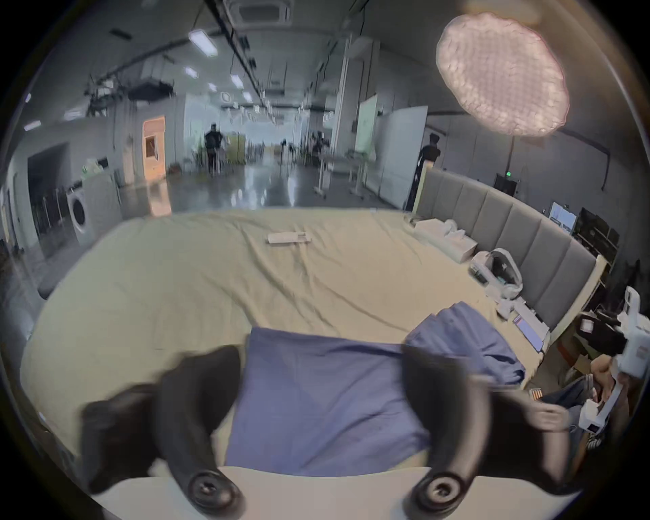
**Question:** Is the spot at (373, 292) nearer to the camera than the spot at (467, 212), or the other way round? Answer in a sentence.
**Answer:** The spot at (373, 292) is closer to the camera.

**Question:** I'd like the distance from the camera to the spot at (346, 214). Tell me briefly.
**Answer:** 103.4 centimeters from the camera.

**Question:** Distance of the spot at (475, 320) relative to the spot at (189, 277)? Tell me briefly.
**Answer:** Close to 82.3 centimeters.

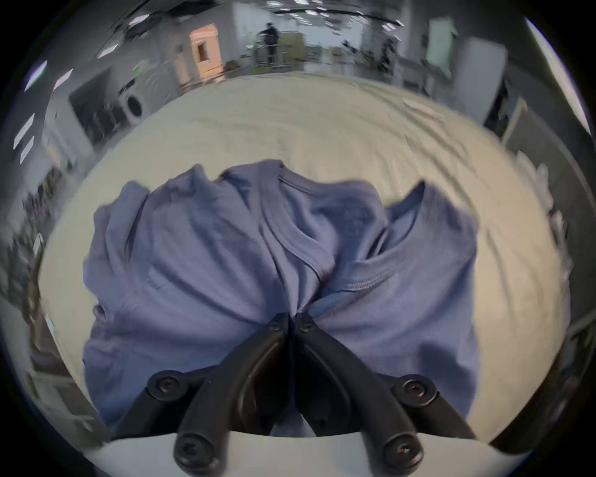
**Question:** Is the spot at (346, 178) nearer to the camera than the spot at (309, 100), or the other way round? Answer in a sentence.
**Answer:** The spot at (346, 178) is closer to the camera.

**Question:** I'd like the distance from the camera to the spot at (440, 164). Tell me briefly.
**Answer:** 20.1 centimeters from the camera.

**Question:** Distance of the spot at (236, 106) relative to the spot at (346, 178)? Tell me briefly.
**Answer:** Close to 34.4 centimeters.

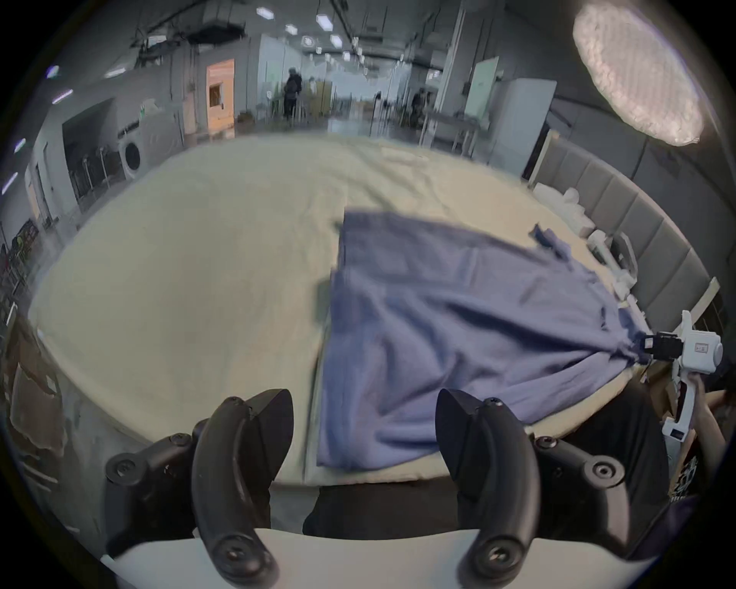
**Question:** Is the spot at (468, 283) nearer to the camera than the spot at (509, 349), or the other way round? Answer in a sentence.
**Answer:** The spot at (509, 349) is closer to the camera.

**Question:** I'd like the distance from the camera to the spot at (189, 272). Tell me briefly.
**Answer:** 19.2 centimeters from the camera.

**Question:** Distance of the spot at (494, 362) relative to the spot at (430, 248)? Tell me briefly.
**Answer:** Close to 15.3 centimeters.

